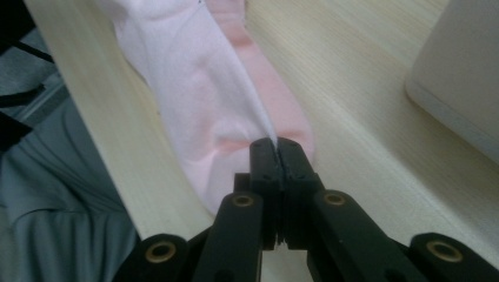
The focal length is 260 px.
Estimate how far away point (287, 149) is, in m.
0.094
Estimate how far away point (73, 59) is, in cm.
22.7
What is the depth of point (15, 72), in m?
1.236
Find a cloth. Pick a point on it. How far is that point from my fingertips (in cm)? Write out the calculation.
Where the fingertips would meet: at (269, 155), depth ≈ 11.2 cm
Cloth: at (227, 105), depth ≈ 13.0 cm
Forward = object depth - fingertip depth = 13.0 - 11.2 = 1.8 cm
Right of the fingertips ≈ -2.0 cm
Down from the fingertips ≈ -2.5 cm
Total distance = √(forward² + right² + down²) = √(1.8² + (-2.0)² + (-2.5)²) = 3.7 cm
